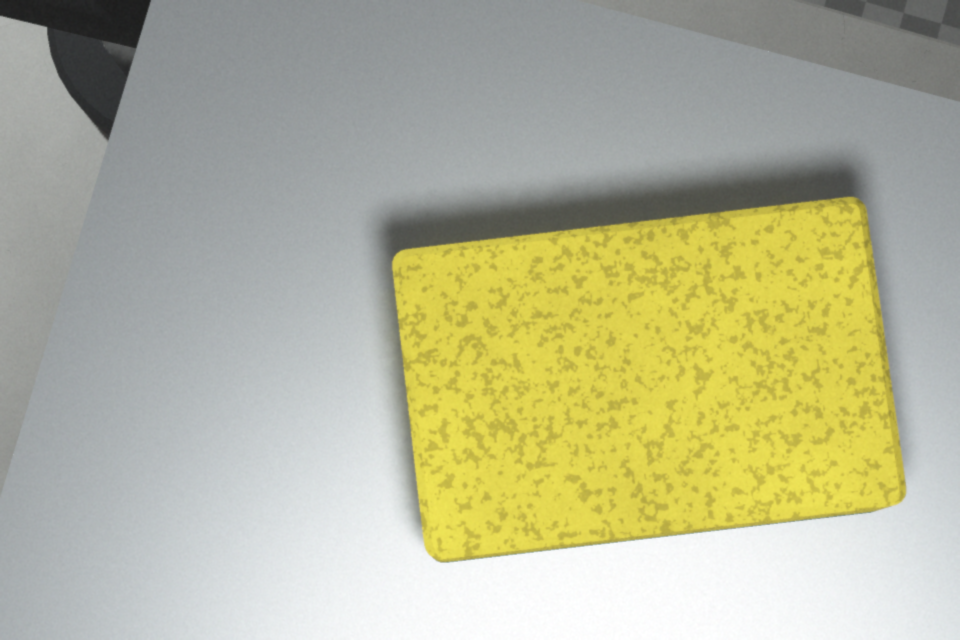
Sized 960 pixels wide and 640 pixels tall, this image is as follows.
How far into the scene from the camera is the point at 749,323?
51.0 centimetres

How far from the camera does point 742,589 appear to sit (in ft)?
1.759

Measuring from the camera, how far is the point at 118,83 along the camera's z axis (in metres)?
1.041

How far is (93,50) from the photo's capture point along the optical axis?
1.043 metres

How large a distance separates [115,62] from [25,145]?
0.068 metres

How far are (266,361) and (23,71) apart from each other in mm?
574

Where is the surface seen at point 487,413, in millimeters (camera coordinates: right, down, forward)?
(2, 21, 508)

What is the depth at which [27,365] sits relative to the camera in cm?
105.9

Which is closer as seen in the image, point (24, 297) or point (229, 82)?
point (229, 82)

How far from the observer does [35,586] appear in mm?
538

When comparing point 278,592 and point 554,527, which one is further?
point 278,592

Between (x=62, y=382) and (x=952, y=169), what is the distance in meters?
0.222

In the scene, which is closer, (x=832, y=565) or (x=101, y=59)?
(x=832, y=565)

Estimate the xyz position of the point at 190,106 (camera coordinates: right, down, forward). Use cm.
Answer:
(-7.1, -5.2, 55.4)

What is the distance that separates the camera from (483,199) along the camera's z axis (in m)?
0.550

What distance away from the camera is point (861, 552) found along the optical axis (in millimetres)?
537
